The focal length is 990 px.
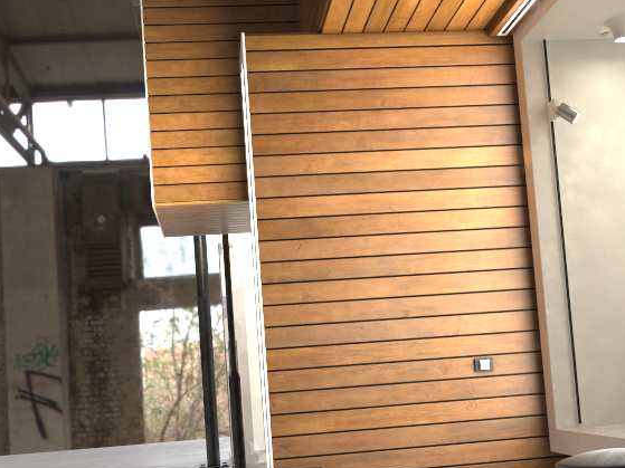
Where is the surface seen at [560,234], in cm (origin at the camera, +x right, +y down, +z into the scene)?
(155, 0, 613)

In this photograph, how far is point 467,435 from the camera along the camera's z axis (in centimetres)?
609

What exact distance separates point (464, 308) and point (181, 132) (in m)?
2.57

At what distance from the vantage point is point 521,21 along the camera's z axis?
20.3 ft

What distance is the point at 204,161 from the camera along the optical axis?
7.38 m

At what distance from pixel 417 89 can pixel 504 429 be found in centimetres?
223

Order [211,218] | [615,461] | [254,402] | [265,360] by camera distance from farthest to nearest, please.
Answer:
[254,402], [211,218], [265,360], [615,461]

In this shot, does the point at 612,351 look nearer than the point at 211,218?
Yes

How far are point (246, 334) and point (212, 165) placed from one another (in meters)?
3.16

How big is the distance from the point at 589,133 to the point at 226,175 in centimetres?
265

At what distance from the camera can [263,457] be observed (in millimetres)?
10036

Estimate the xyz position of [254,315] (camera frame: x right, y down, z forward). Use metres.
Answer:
(-0.60, 0.85, 10.25)

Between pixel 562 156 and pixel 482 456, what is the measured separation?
195cm

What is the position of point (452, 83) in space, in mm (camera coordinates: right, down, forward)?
(903, -970, 6416)

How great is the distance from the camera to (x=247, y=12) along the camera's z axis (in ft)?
24.9

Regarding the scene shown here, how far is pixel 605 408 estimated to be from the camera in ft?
19.7

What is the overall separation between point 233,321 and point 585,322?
13.6ft

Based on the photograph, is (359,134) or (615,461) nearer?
(615,461)

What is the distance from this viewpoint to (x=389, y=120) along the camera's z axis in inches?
250

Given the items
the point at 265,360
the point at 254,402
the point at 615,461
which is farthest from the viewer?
the point at 254,402

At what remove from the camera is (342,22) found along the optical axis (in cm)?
621

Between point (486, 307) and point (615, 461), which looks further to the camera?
point (486, 307)

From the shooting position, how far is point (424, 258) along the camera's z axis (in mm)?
6224
